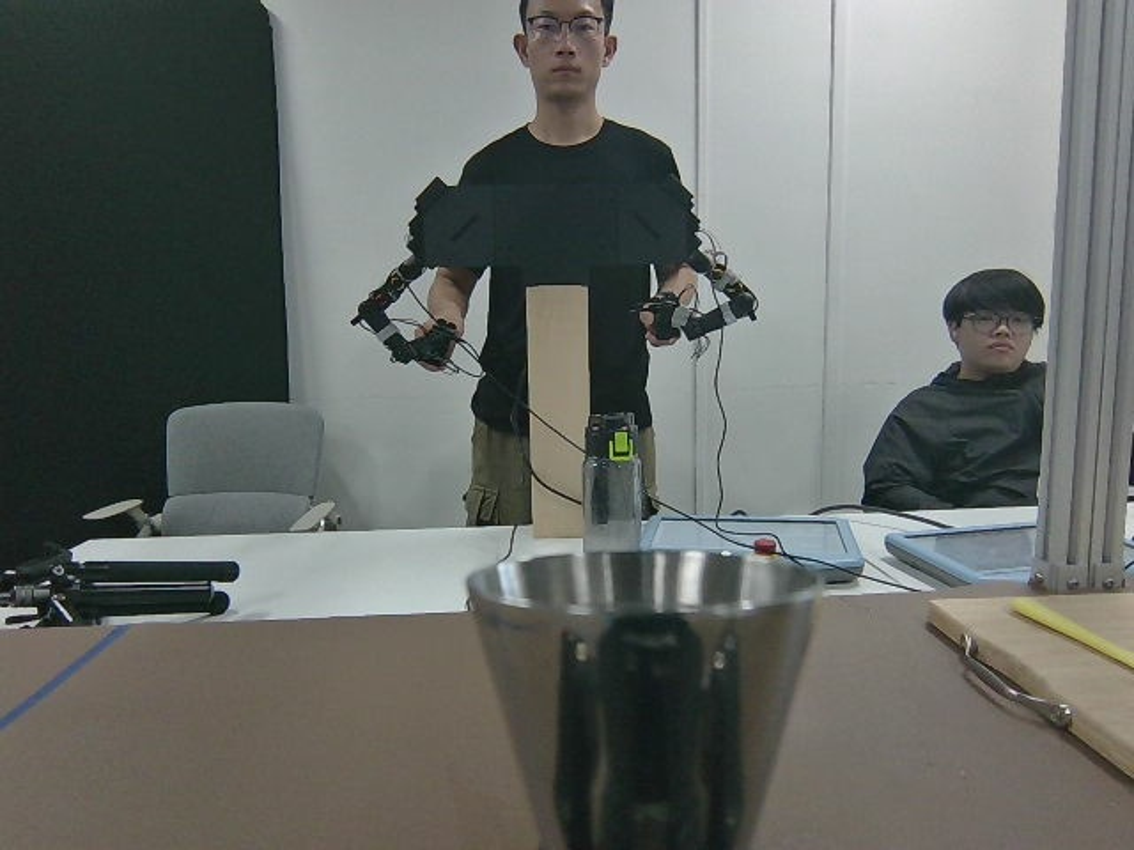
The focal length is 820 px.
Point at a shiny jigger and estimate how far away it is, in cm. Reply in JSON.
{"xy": [644, 664], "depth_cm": 22.9}
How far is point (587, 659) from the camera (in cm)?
23.1
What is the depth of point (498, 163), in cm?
169.6
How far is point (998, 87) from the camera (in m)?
2.594
